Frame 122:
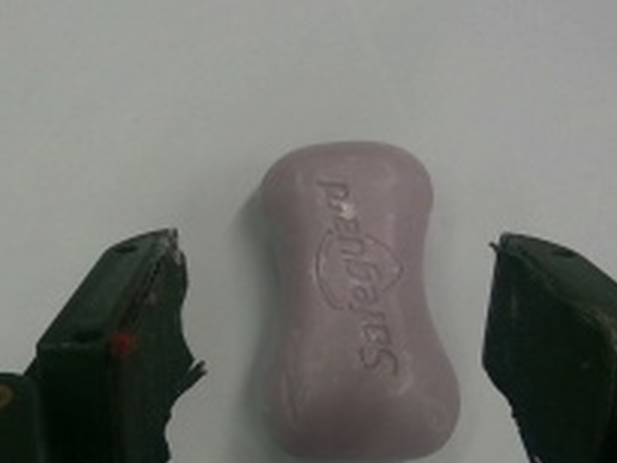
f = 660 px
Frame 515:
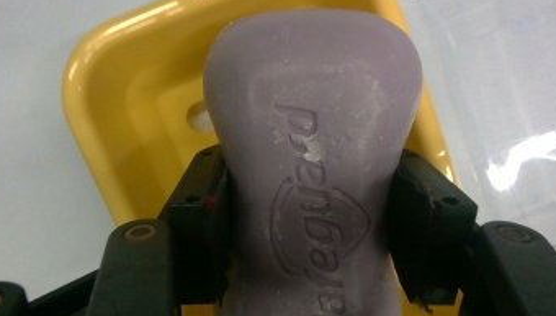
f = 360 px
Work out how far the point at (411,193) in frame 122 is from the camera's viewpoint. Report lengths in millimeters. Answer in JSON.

{"estimate_mm": 186}

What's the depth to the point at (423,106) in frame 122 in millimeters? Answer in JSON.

{"estimate_mm": 231}

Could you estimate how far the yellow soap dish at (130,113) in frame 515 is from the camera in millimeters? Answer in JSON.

{"estimate_mm": 123}

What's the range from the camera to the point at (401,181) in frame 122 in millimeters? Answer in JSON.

{"estimate_mm": 186}

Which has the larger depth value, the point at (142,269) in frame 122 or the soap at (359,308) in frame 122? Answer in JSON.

{"estimate": "soap at (359,308) in frame 122"}

